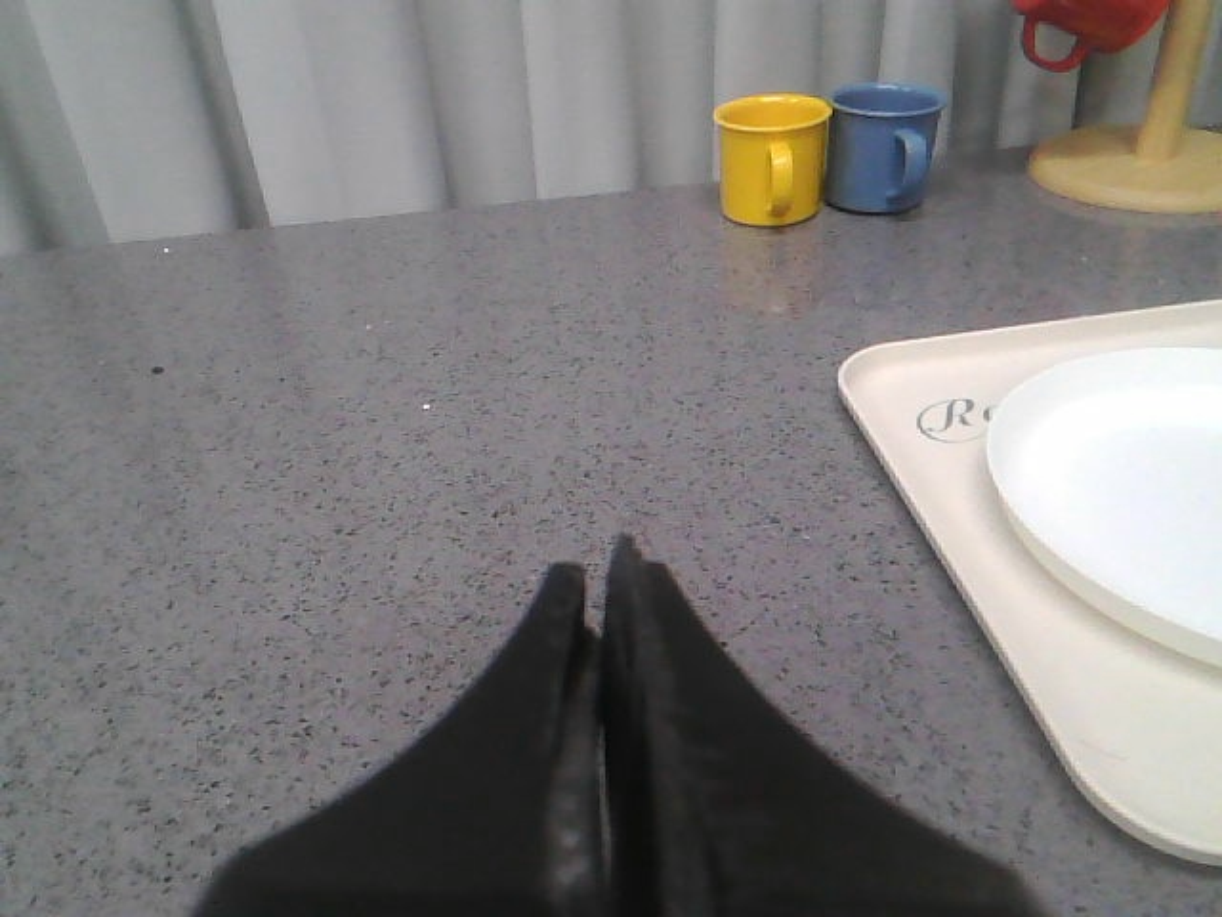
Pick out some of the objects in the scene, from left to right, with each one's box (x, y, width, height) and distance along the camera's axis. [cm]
- yellow mug: [714, 94, 118, 131]; 59.4 cm
- blue mug: [825, 82, 122, 132]; 59.8 cm
- beige tray: [840, 300, 382, 565]; 28.4 cm
- white plate: [987, 348, 235, 317]; 38.1 cm
- wooden mug stand: [1029, 0, 193, 214]; 63.8 cm

